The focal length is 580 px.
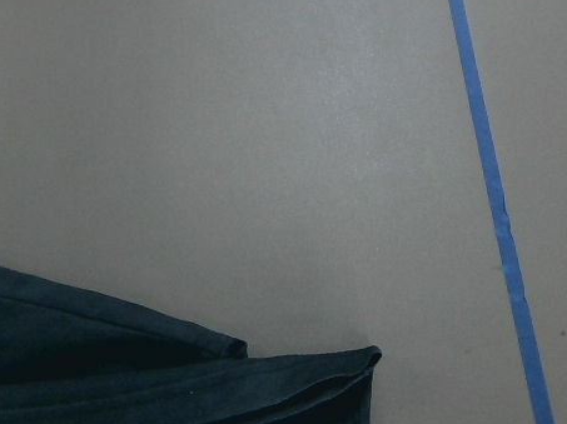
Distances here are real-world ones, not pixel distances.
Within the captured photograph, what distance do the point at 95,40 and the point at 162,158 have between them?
0.094 meters

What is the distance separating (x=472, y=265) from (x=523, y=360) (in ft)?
0.187

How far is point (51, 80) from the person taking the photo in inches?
14.12

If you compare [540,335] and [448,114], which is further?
[448,114]

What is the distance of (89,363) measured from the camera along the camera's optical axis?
31.0cm

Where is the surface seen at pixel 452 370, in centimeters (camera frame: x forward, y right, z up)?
(31.3, 9.1, -8.5)

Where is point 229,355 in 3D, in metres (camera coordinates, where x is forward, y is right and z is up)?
(0.312, -0.028, -0.076)

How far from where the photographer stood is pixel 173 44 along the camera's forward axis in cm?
37.0

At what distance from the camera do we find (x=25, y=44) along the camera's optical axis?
36.6 cm

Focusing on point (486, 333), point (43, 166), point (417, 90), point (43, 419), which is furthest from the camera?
point (417, 90)

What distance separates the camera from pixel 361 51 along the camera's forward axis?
1.221 feet

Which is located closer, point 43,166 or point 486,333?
point 486,333

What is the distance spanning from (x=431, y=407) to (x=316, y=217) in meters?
0.119

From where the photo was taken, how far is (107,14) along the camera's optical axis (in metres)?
0.375

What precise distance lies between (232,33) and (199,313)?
181 mm

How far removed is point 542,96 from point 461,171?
0.079 metres

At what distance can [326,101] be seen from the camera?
36.0 cm

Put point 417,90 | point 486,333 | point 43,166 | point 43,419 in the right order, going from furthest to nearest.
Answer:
point 417,90 > point 43,166 > point 486,333 > point 43,419

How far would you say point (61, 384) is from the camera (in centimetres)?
30.5

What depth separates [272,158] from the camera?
0.348 meters

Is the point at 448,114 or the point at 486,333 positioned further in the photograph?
the point at 448,114

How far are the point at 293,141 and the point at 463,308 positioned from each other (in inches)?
5.43

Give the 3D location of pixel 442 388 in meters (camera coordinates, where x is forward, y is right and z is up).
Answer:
(0.310, 0.084, -0.094)
